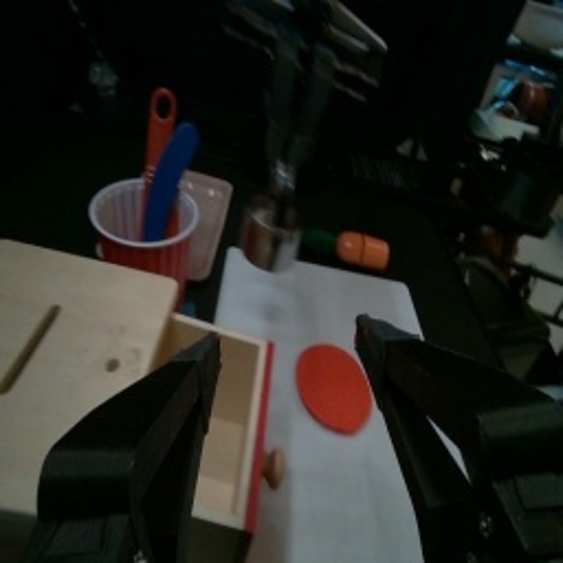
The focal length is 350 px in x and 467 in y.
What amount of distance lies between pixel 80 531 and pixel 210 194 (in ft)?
1.621

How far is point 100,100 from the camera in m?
0.660

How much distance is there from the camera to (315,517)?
0.261m

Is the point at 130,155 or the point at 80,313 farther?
the point at 130,155

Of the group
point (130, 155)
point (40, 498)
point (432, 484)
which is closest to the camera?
point (40, 498)

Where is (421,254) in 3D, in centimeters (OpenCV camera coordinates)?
(21.6, -3.3, 53.0)

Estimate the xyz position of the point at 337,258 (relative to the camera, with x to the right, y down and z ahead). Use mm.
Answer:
(77, -25, 475)

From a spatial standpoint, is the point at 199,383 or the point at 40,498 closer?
the point at 40,498

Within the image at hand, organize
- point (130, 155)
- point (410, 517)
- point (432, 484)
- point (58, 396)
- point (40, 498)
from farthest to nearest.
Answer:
1. point (130, 155)
2. point (410, 517)
3. point (58, 396)
4. point (432, 484)
5. point (40, 498)

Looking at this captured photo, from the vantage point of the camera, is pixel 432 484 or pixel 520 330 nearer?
pixel 432 484

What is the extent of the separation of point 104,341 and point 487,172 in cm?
67.4

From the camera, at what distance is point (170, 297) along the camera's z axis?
248mm

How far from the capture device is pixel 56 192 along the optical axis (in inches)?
18.82

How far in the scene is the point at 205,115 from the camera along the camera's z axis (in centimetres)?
69.7

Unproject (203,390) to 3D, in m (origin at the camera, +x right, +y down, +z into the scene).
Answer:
(-0.028, 0.029, 0.122)

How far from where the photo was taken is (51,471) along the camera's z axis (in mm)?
70

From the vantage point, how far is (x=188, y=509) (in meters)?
0.104

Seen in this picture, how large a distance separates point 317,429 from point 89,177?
0.440 meters

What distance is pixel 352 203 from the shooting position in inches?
22.99

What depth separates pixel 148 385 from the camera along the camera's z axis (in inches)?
3.87

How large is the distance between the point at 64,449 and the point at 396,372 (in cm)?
9.2

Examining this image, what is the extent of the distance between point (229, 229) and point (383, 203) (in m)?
0.282

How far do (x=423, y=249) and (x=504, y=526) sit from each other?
509 mm
